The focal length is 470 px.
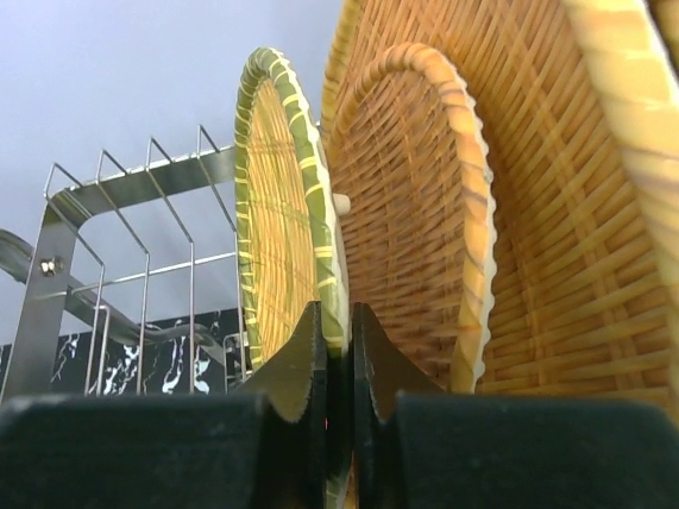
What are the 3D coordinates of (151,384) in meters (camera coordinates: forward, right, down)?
(0.610, -0.246, 0.171)

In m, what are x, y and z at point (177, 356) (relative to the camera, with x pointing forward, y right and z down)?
(0.626, -0.217, 0.136)

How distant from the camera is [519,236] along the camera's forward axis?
0.128 metres

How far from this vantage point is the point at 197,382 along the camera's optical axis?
23.67 inches

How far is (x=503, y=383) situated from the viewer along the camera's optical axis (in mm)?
143

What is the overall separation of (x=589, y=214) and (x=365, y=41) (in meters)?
0.136

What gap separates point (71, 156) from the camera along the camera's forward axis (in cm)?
39.4

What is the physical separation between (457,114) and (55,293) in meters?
0.250

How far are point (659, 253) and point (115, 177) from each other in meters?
0.280

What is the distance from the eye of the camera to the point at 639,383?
0.290ft

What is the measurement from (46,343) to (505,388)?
236 millimetres

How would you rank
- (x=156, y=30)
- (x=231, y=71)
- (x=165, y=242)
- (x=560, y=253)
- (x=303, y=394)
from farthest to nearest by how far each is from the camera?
(x=165, y=242), (x=231, y=71), (x=156, y=30), (x=560, y=253), (x=303, y=394)

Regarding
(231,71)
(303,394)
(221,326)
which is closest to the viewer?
(303,394)

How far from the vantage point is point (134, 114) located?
1.197 ft

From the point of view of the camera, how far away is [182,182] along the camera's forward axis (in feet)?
0.936

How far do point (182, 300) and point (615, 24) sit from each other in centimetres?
61.4

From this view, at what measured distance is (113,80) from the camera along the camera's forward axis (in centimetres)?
33.9

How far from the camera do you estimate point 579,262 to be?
0.103 metres

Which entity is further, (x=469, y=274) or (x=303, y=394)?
(x=469, y=274)

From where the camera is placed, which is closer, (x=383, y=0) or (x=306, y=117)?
(x=306, y=117)

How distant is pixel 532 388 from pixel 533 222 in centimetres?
4.7

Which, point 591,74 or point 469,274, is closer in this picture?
point 591,74

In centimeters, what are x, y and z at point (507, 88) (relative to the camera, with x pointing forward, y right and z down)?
(12.1, 4.4, -4.3)
